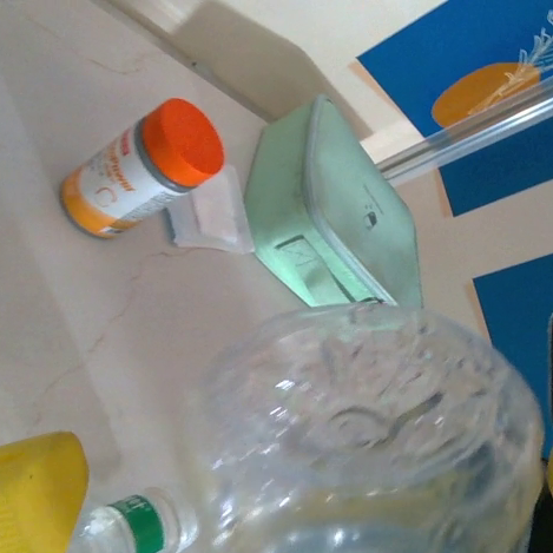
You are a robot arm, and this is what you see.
the depth move for the mint green container seen at (x=333, y=229) to reach the orange-capped jar, relative to the camera, is closer
The side of the image the white packet must move toward to reach the mint green container seen at (x=333, y=229) is the right.
Camera depth of the orange-capped jar relative to the white packet: closer.
Since the orange-capped jar won't move, the mint green container seen at (x=333, y=229) must go to the left in the image to meet it.
